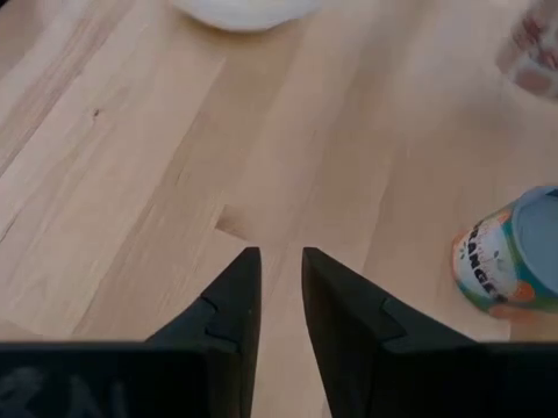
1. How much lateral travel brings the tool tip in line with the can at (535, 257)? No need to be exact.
5 inches to the right
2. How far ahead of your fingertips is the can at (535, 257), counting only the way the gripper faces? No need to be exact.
roughly 3 inches
